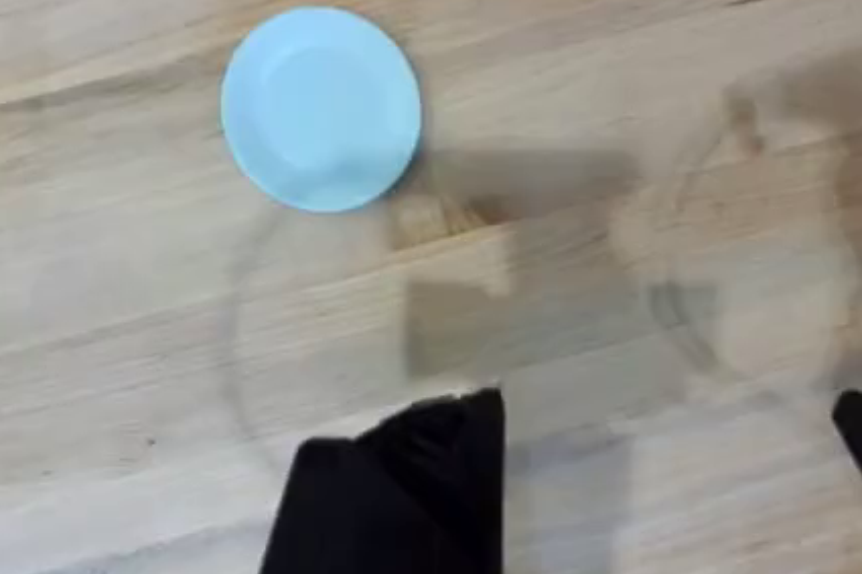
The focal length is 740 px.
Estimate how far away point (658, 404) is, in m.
0.477
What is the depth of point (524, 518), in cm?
48.2
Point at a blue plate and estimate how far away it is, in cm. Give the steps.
Location: (321, 108)
Opposite edges: (220, 109), (420, 109)
Size in pixels = 420 - 220 = 200 px
Actual size ≈ 11.6 cm
Depth = focal length × actual size / size in pixels = 740 × 11.6 / 200 = 42.9 cm
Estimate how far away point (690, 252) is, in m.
0.464
